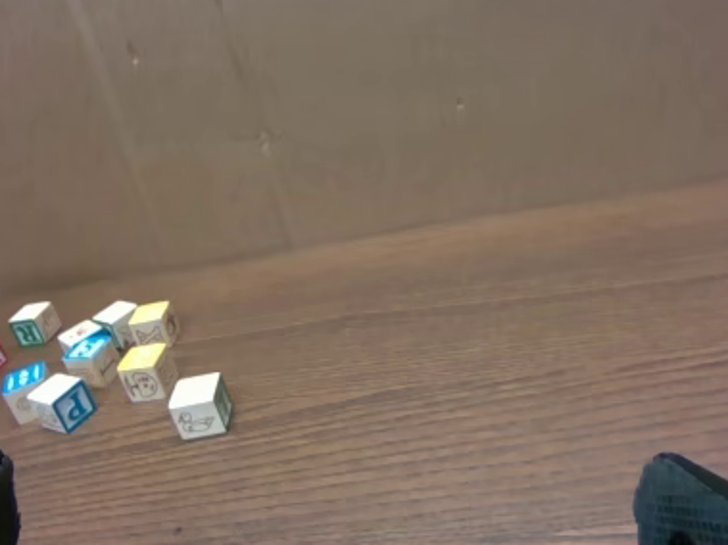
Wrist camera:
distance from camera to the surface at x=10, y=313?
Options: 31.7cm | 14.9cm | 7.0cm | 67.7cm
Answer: 67.7cm
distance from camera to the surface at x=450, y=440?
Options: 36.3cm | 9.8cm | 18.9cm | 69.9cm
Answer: 36.3cm
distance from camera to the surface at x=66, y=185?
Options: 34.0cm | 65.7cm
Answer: 65.7cm
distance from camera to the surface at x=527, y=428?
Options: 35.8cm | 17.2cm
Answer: 35.8cm
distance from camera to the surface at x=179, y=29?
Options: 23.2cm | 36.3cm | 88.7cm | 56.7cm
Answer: 56.7cm
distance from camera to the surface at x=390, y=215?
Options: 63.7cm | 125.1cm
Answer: 63.7cm
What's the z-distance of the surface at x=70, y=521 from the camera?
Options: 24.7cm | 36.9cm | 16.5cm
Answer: 36.9cm
